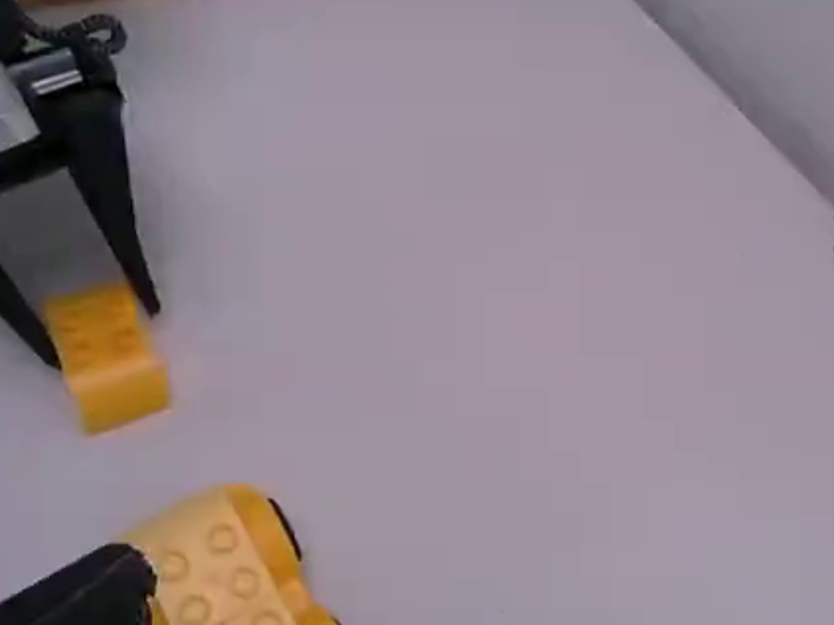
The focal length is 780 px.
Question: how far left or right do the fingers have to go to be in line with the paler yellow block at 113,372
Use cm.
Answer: Looks like 15.5 centimetres left.

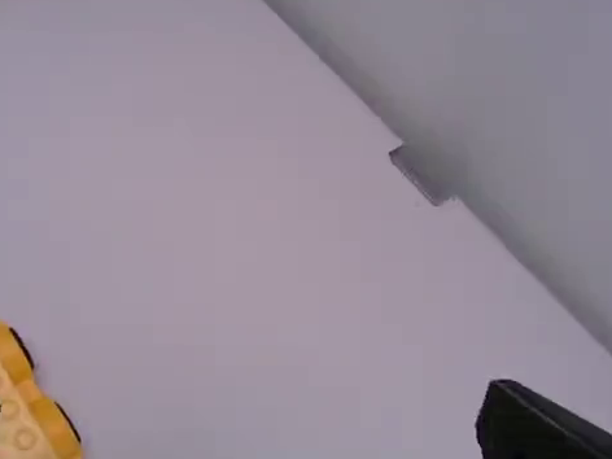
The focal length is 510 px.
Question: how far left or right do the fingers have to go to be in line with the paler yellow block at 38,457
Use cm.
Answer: Looks like 9.3 centimetres left.

